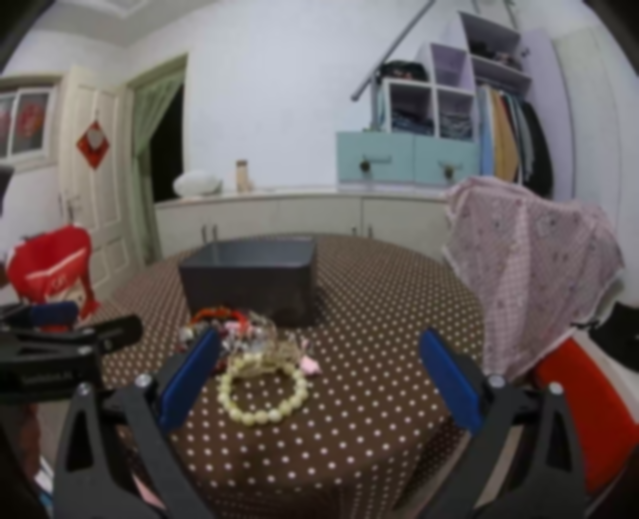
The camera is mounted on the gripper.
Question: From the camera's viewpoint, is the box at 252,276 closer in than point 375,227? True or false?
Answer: true

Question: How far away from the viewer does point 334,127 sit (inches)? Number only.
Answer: 52.7

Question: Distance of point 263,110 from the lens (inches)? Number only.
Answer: 53.3

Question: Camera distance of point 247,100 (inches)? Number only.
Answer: 52.8

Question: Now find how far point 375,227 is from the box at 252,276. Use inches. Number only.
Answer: 35.9

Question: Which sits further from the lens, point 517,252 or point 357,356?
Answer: point 517,252

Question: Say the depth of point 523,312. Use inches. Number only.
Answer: 21.7

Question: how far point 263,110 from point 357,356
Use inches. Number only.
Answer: 63.3

